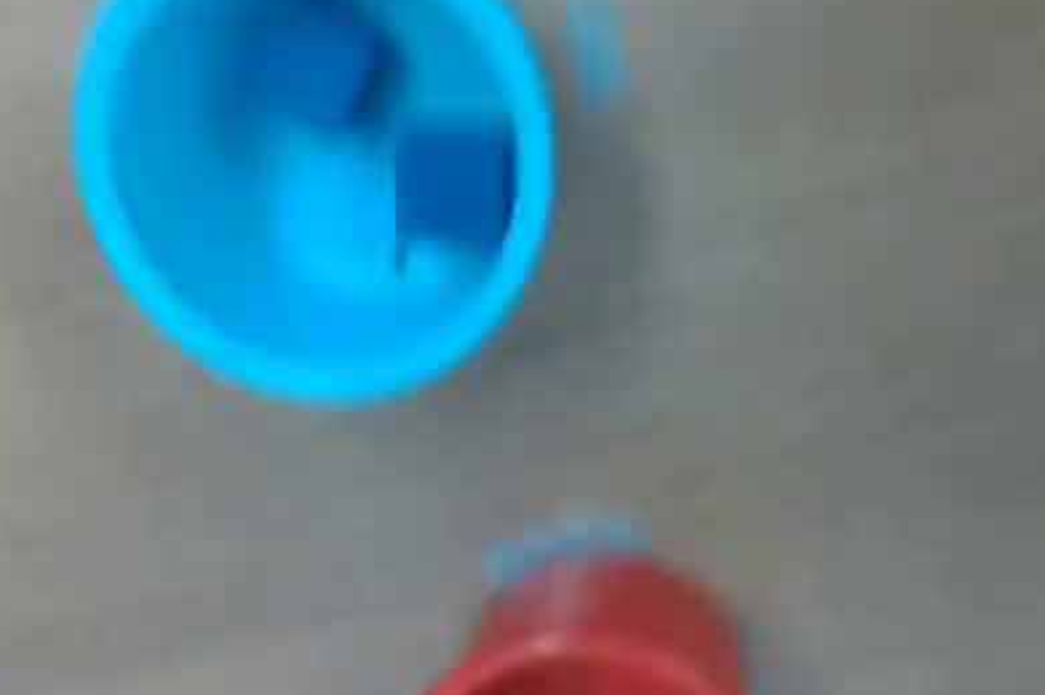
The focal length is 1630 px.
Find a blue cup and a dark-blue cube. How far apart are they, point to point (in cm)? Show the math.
Blue cup: at (244, 220), depth ≈ 39.8 cm
Dark-blue cube: at (453, 161), depth ≈ 39.0 cm
Offset in the image plane ≈ 5.3 cm
Depth offset = 39.8 − 39.0 = 0.8 cm
Distance = √(offset in the image plane² + depth offset²) = √(5.3² + 0.8²) = 5.4 cm
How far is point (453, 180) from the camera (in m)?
0.389
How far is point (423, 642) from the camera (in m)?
0.460
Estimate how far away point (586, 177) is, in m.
0.409
